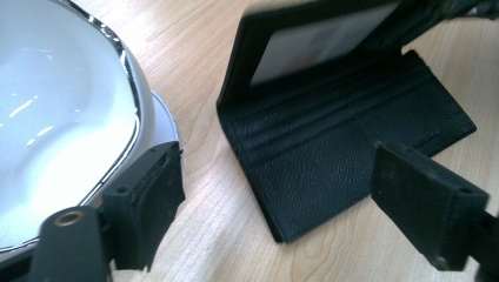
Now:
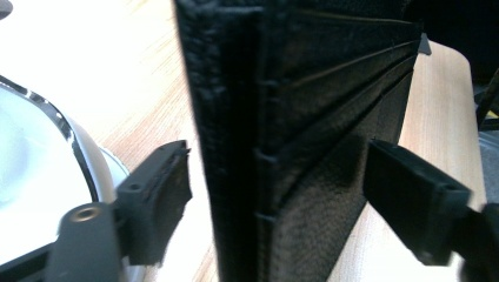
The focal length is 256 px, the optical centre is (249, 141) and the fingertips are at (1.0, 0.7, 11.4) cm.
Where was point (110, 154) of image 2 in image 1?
[156, 96]
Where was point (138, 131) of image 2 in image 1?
[180, 80]
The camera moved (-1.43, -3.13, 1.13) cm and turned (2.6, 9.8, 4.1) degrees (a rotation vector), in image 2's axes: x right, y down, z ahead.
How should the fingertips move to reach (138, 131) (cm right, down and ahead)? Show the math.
Same point in image 1: (180, 80)
Lens distortion: small
Without the rotation = (180, 80) rotated by (-2.6, -9.8, -4.1) degrees = (127, 96)
Parallax in y = 96 - 131 = -35 px
Pixels from centre = 96 - 141 = -45 px
Depth = (focal length × move down - pixels from centre × move ahead) / parallax = (256 × (-3.13) - (-45) × 1.13) / (-35) = (-801.28 - (-50.85)) / (-35) = -750.43 / (-35) = 21.4 cm
Right of the camera = (x - centre x) × depth / focal length = (138 - 249) × 21.4 / 256 = -9.3 cm
Down from the camera = (y - centre y) × depth / focal length = (131 - 141) × 21.4 / 256 = -0.8 cm
Offset = (right, down, depth) - fingertips = (-9.3, -0.8, 21.4) - (1.0, 0.7, 11.4) = (-10.3, -1.5, 10.0) cm
Between the fingers? no
